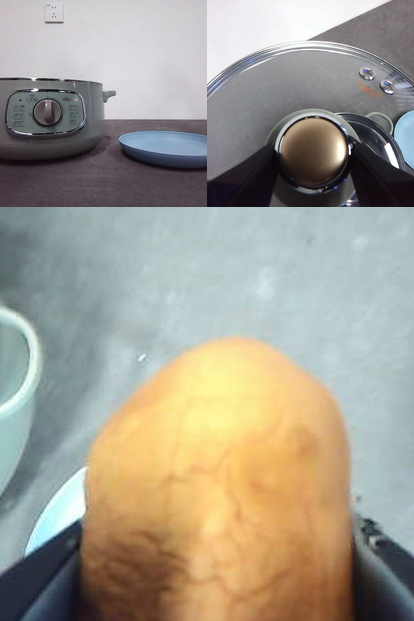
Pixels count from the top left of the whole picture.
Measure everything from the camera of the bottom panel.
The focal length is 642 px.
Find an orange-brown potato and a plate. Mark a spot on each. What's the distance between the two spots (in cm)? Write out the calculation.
Orange-brown potato: at (218, 456), depth ≈ 9.6 cm
Plate: at (56, 507), depth ≈ 44.4 cm
Offset in the image plane ≈ 12.9 cm
Depth offset = 44.4 − 9.6 = 34.8 cm
Distance = √(offset in the image plane² + depth offset²) = √(12.9² + 34.8²) = 37.1 cm
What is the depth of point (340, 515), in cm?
10.8
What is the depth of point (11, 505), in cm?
46.8
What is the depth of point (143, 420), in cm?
10.4
